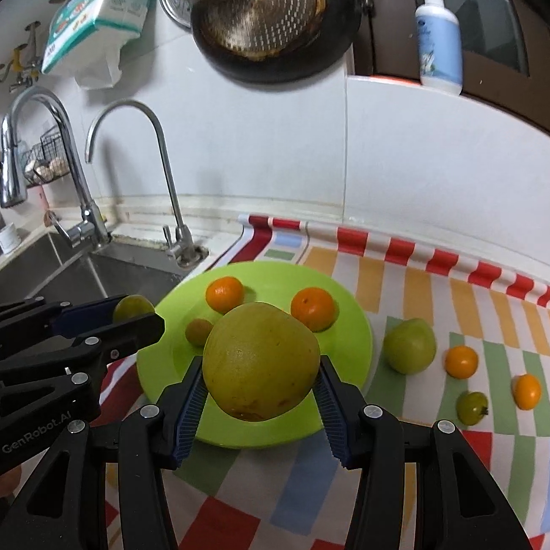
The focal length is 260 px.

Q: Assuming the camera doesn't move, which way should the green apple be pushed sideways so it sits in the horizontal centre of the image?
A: left
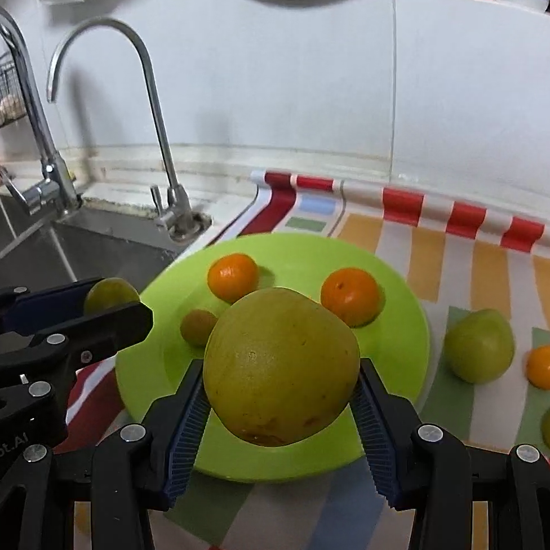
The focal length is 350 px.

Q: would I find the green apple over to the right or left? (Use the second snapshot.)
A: right
